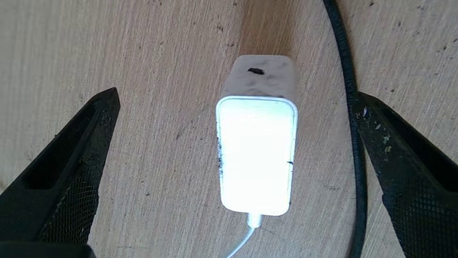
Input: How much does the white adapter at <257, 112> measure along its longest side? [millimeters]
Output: about 67 millimeters
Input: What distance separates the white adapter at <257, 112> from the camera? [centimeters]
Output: about 10 centimeters
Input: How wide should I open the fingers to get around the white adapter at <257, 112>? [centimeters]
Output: about 3 centimeters
